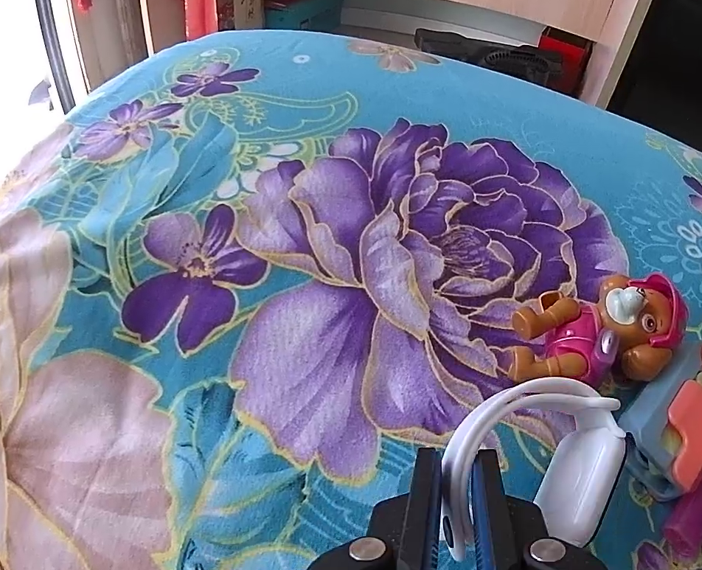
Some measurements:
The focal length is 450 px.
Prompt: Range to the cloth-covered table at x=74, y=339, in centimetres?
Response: 17.2 centimetres.

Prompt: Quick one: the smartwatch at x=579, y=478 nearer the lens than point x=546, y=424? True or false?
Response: True.

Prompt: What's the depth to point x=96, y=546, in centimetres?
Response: 12.1 centimetres.

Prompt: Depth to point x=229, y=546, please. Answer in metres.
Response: 0.124 metres.

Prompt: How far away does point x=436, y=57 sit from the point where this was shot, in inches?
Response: 13.5 inches.

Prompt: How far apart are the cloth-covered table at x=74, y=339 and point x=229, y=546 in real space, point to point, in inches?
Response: 4.4 inches.

